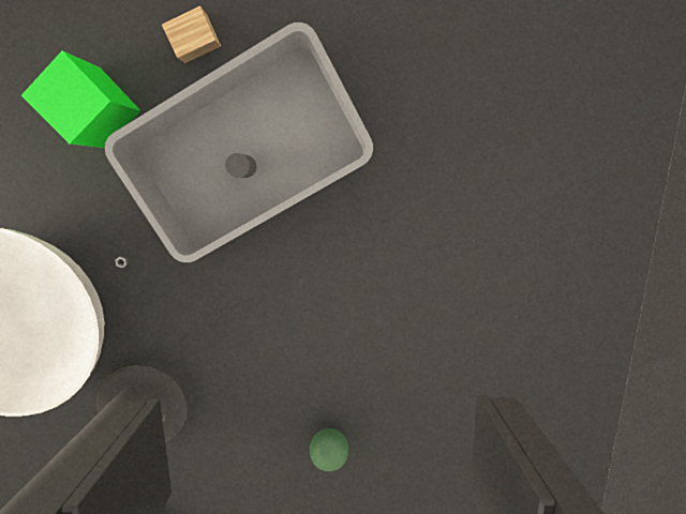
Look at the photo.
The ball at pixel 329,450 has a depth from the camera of 0.38 m.
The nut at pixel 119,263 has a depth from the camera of 0.38 m.
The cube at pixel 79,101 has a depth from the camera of 0.31 m.
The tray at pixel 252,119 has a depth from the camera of 0.35 m.
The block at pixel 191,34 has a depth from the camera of 0.33 m.
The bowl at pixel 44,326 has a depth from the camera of 0.39 m.
